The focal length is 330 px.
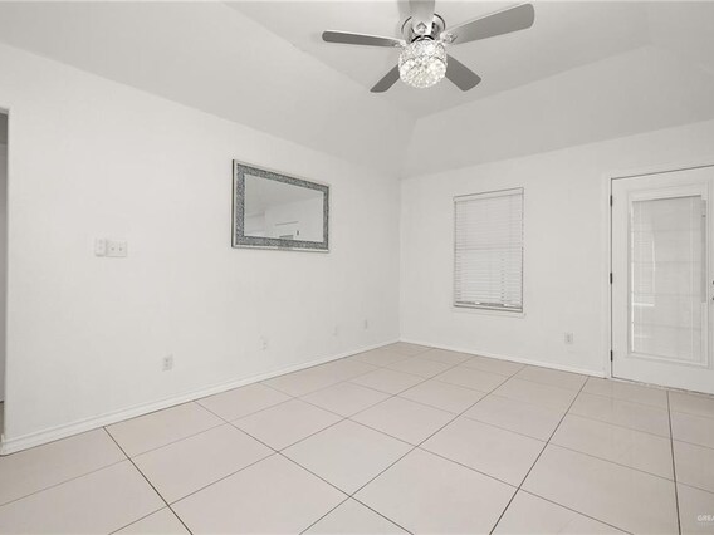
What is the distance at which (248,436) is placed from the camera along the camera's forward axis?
7.33 ft

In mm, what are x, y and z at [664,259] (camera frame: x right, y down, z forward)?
(3019, -80, 3119)

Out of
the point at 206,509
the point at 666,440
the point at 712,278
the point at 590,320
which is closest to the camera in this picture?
the point at 206,509

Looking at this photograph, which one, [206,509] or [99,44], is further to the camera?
[99,44]

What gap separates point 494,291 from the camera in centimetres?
423

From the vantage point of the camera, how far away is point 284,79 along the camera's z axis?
9.74 ft

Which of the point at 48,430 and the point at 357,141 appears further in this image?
the point at 357,141

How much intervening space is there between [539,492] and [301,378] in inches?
91.6

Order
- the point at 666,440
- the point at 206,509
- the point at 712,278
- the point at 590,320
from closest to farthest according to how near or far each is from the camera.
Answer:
the point at 206,509, the point at 666,440, the point at 712,278, the point at 590,320

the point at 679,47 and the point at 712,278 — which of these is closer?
the point at 679,47

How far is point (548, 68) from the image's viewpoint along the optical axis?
113 inches

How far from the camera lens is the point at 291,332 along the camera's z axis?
3.65 metres

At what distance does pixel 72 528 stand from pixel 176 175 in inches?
92.1

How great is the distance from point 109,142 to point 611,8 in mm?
3671

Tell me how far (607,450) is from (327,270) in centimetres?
303

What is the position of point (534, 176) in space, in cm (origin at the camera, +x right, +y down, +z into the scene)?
(214, -110, 387)

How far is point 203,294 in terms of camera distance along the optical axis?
295 cm

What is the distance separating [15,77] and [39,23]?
37 centimetres

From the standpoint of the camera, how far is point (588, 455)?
6.37ft

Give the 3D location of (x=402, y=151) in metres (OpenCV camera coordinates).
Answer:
(0.63, -1.58, 4.44)

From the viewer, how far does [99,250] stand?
94.9 inches

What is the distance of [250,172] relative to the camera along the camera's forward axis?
327 centimetres

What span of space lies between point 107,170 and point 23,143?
43 cm
